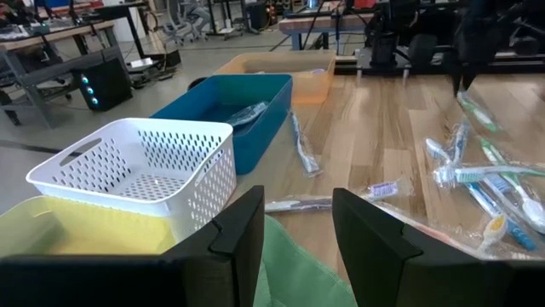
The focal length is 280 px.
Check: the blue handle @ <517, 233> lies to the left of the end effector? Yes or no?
No.
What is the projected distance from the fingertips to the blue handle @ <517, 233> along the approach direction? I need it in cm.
12.2
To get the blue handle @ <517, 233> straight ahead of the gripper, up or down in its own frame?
down
